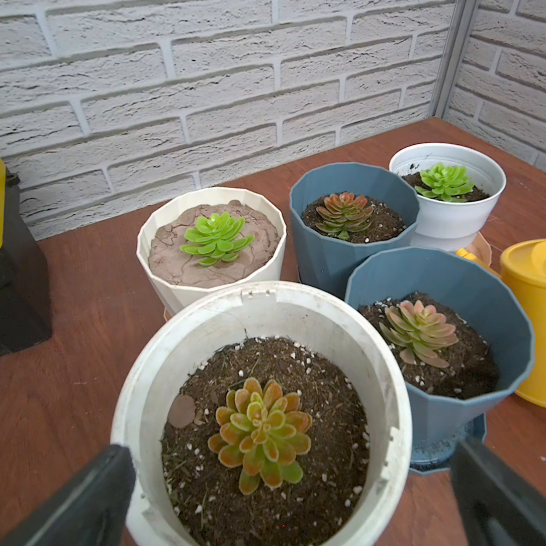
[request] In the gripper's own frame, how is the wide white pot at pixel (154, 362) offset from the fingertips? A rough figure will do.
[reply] Move 9 centimeters to the left, 6 centimeters down and 10 centimeters forward.
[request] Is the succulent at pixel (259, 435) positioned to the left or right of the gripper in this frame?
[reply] left
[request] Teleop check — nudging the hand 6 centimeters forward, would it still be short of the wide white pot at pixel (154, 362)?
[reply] Yes.
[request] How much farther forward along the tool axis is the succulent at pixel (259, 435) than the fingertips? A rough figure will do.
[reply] 8 centimeters forward.
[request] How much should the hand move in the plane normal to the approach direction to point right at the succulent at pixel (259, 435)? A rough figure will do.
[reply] Aligning the claw with the succulent at pixel (259, 435) in the gripper's own frame takes 2 centimeters to the left and 9 centimeters down.
